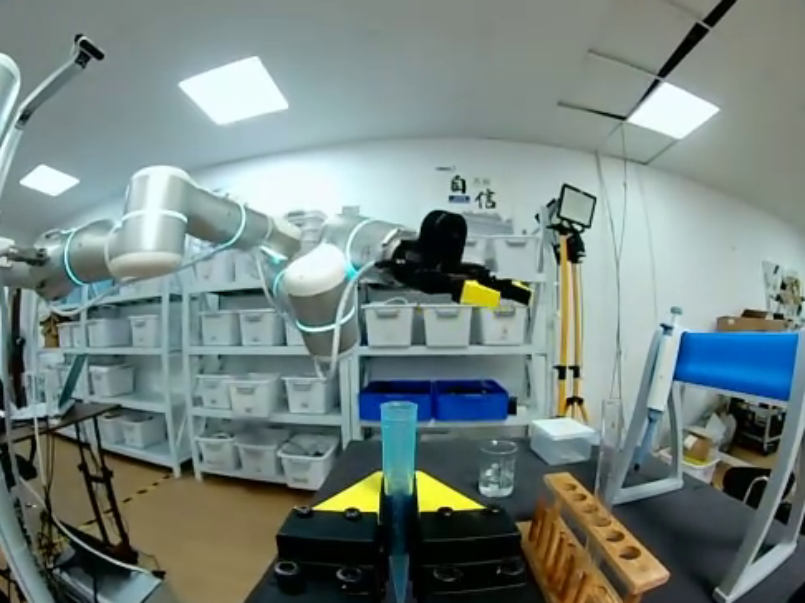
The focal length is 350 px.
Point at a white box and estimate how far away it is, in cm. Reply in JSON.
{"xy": [448, 322], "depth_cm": 188.7}
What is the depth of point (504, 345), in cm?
191.9
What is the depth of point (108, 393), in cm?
216.4
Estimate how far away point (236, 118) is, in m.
1.921
